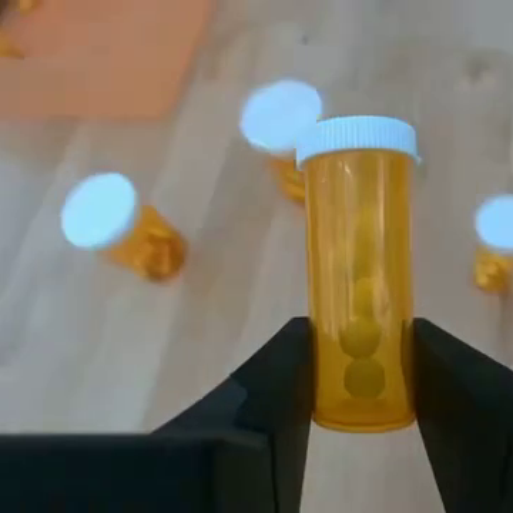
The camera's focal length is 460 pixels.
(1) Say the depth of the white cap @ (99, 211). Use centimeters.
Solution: Looks like 24.3 centimeters.
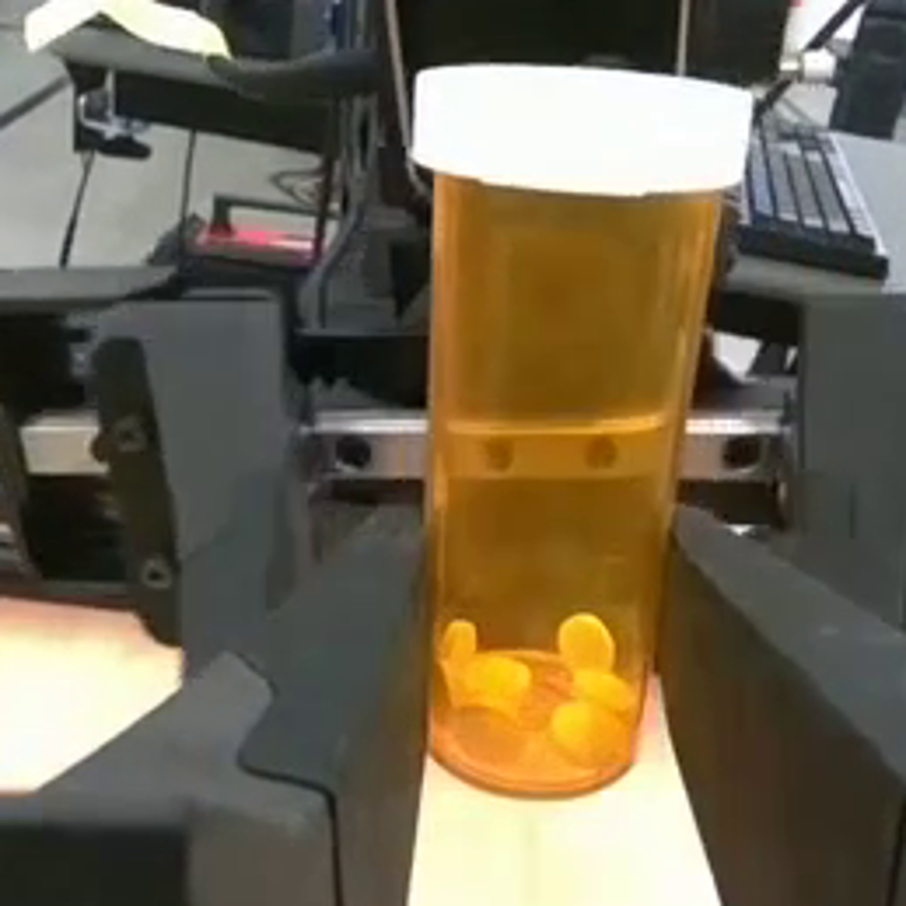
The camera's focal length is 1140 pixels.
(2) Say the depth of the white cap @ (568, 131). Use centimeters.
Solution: Looks like 7.8 centimeters.
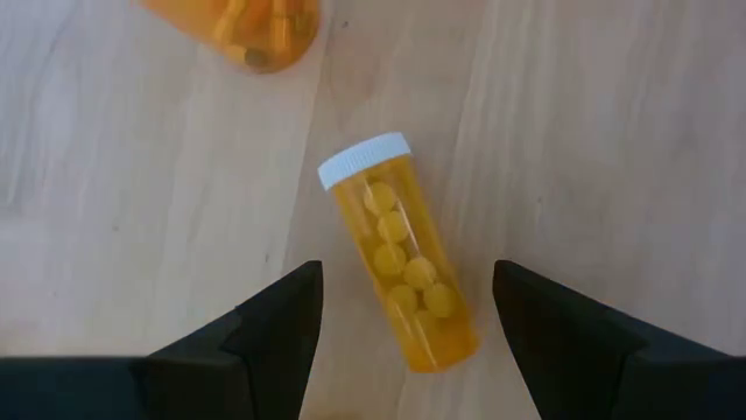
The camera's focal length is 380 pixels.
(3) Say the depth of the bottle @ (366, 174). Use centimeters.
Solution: Looks like 9.9 centimeters.
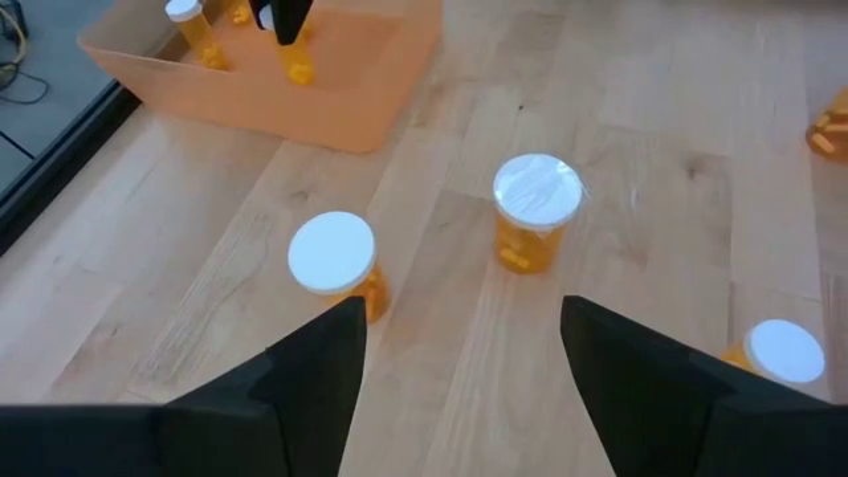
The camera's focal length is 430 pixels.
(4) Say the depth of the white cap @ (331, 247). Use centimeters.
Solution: Looks like 21.6 centimeters.
